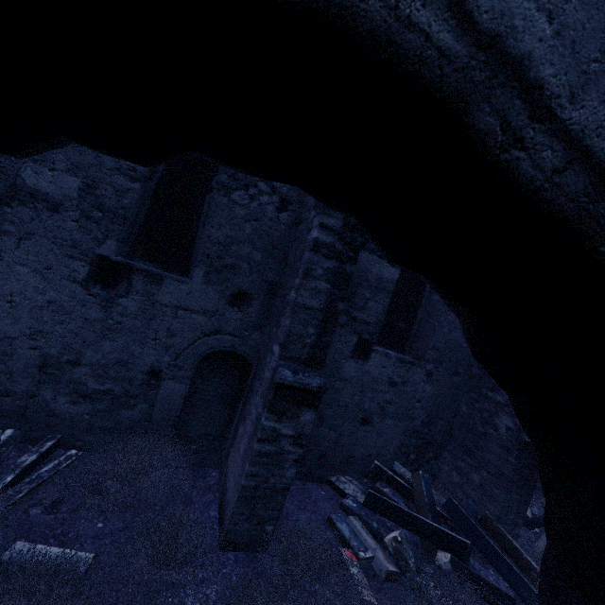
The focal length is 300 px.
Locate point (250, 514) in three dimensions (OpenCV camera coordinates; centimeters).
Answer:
(-63, 253, 361)

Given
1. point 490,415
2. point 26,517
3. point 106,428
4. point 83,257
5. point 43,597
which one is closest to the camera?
point 43,597

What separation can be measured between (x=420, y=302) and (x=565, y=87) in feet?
19.2

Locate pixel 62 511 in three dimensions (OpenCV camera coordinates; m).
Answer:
(-2.70, 2.36, 3.40)

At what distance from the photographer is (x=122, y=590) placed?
2.64 m

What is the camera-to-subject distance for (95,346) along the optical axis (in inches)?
167

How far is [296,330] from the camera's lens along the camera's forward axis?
3.72m

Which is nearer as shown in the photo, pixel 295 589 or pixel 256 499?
pixel 295 589

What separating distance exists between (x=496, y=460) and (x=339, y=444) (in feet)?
8.70

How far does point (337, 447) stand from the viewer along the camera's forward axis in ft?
18.1

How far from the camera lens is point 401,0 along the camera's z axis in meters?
0.50

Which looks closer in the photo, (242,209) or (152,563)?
(152,563)

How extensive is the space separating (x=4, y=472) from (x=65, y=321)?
1815 millimetres

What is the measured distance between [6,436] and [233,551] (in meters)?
3.30

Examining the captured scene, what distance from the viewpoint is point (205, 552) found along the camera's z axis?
330cm

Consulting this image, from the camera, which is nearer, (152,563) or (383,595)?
(152,563)

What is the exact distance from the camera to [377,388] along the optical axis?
18.4 ft

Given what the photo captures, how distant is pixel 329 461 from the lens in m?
5.51

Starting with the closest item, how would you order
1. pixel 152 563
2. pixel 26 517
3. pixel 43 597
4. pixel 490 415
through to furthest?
pixel 43 597 → pixel 152 563 → pixel 26 517 → pixel 490 415

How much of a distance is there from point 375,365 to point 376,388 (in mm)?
438

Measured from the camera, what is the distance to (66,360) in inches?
164

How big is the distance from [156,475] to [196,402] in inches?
41.9

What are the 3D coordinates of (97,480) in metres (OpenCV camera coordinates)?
(-2.60, 2.27, 3.85)
